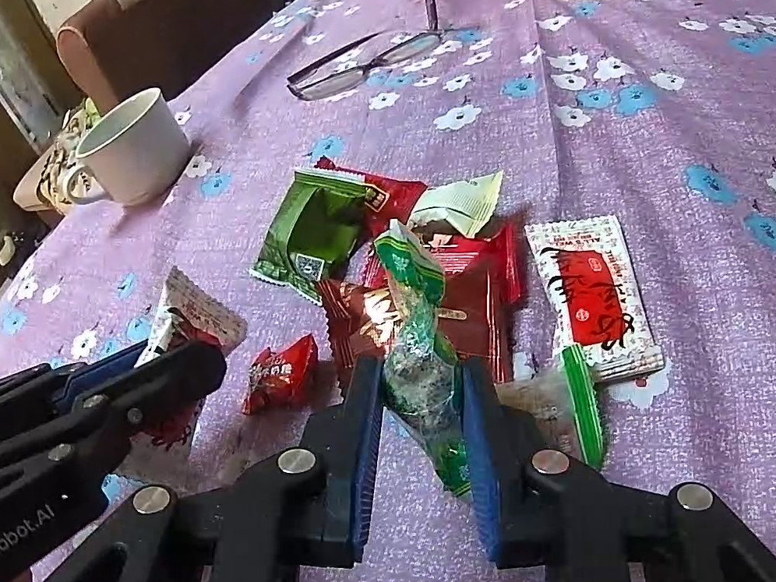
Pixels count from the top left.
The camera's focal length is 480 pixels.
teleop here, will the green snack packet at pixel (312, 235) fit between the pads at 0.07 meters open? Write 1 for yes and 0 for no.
1
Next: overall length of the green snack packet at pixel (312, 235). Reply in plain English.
I'd guess 0.059 meters.
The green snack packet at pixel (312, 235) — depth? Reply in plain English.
Maybe 0.215 meters.
